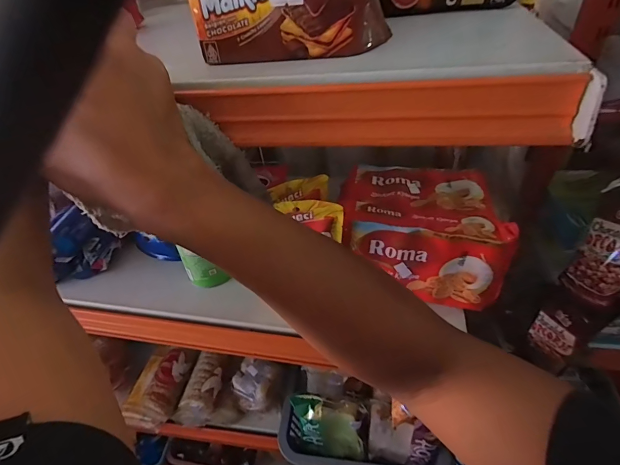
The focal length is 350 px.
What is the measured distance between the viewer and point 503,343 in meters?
0.97

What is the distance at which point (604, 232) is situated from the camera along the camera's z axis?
1.533 ft

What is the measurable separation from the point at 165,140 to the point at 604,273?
1.816 feet

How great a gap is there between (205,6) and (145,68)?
2.92 inches

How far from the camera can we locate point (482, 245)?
1.229 ft

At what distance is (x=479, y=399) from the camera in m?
0.21

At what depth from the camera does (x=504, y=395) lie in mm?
207

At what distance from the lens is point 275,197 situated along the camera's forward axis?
0.40m

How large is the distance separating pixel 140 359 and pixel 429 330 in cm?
75.2

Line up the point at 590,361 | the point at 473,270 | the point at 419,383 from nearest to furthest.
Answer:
1. the point at 419,383
2. the point at 473,270
3. the point at 590,361

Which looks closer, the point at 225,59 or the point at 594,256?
the point at 225,59

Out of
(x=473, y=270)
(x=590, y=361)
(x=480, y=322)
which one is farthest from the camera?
(x=480, y=322)

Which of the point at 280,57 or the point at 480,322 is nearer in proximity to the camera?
the point at 280,57

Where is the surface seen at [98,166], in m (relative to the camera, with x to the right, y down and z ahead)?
(-0.106, -0.033, 0.174)

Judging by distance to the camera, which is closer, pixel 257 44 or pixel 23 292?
pixel 23 292

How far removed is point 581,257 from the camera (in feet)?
1.61

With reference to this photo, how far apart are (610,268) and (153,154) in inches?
21.93

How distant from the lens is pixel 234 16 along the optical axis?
231 millimetres

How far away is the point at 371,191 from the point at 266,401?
421 millimetres

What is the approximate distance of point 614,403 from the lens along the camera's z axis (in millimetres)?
855

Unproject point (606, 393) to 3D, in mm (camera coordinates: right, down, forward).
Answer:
(714, 390, 868)

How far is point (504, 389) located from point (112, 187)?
0.24 m

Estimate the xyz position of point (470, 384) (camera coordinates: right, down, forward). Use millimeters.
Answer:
(98, 93, 218)
